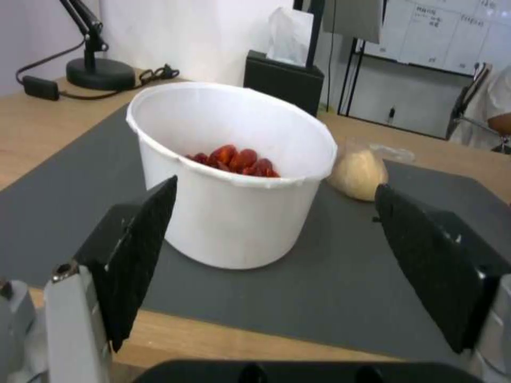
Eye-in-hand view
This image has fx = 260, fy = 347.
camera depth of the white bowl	22.8 centimeters
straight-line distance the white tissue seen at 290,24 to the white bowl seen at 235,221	54.6 centimeters
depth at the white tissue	64.5 centimeters
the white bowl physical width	16.9 centimeters
